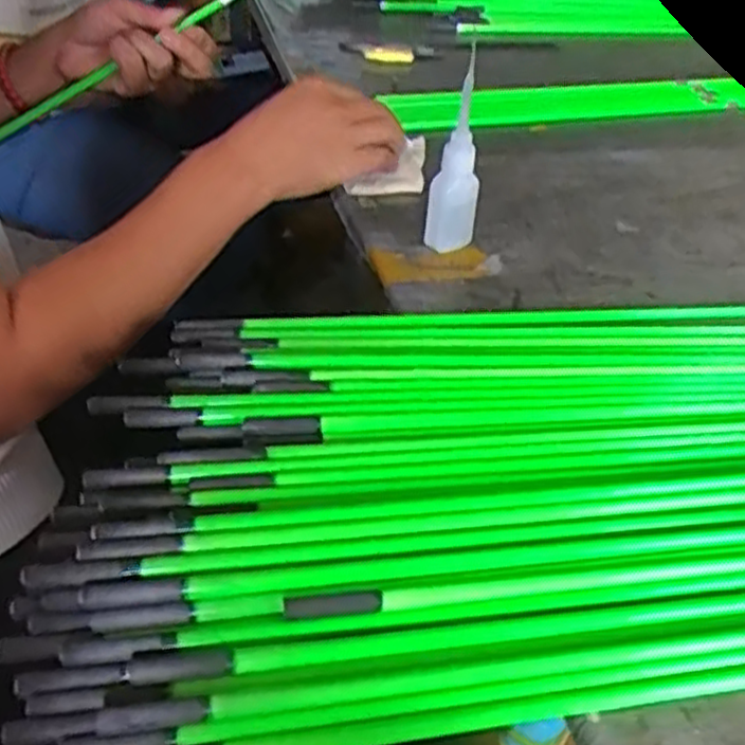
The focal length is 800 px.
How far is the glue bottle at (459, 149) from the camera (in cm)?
53.2
